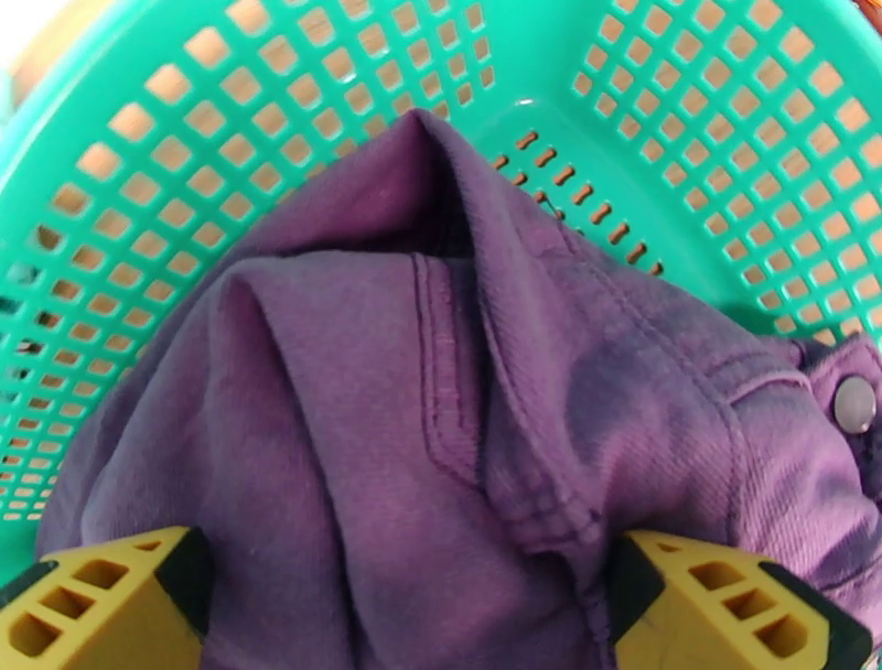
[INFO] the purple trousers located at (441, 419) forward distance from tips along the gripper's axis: 0.01 m
